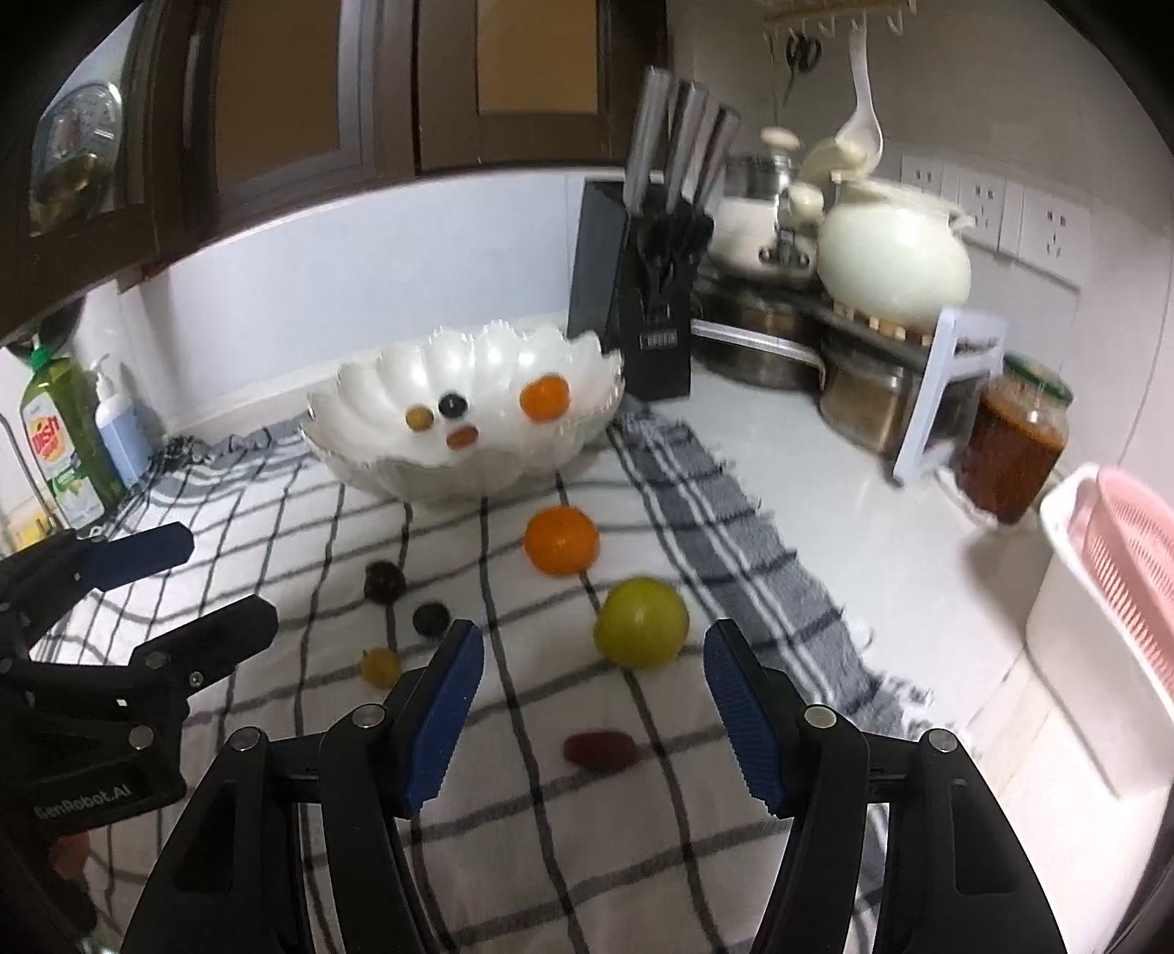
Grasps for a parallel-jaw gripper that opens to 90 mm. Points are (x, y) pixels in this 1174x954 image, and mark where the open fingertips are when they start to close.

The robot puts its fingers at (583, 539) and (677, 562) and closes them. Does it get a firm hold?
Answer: No

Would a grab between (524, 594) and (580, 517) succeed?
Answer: Yes

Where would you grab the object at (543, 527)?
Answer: [[519, 542], [611, 564]]

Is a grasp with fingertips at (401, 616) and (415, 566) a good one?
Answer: No

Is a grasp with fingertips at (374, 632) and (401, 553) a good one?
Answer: Yes

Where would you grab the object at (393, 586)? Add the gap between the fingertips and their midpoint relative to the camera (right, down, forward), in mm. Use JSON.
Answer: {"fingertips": [[346, 592], [434, 584]], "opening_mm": 61, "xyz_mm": [-128, 52, 260]}

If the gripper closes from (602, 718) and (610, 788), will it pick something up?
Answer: Yes

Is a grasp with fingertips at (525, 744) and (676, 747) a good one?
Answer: Yes

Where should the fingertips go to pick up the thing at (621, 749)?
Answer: [[599, 718], [600, 790]]

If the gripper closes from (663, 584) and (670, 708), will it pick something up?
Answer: Yes

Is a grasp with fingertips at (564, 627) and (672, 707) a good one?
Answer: No

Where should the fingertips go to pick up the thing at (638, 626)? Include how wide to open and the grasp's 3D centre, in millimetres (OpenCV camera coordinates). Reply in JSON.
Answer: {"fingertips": [[616, 581], [674, 710]], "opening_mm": 86, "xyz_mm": [24, 69, 223]}

